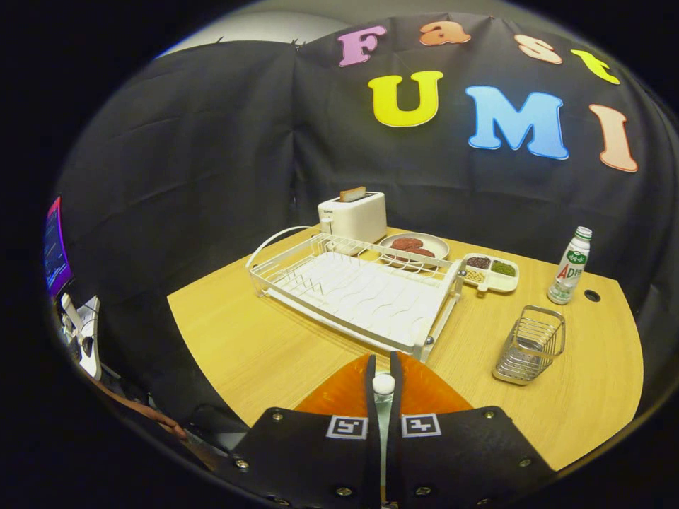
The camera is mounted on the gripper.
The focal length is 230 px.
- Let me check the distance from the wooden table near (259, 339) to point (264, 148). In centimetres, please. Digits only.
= 93.6
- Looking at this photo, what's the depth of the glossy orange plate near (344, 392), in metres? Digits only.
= 0.088
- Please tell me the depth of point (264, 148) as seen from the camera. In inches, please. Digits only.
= 36.8
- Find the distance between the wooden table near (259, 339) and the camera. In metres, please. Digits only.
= 0.391
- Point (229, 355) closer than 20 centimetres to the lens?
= No
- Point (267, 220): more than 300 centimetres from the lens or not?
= No
